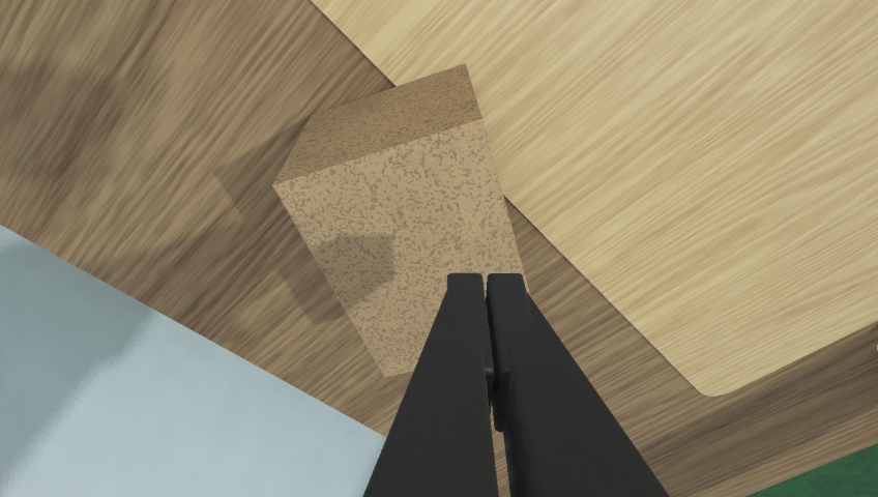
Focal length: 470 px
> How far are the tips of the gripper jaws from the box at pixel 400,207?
5.1 cm
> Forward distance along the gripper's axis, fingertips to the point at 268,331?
11.4 cm
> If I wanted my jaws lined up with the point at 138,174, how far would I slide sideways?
Left 14.7 cm
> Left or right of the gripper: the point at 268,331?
Left
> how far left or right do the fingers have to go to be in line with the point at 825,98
Right 15.4 cm
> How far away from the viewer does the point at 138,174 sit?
21.4 cm
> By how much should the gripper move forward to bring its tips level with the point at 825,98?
11.8 cm
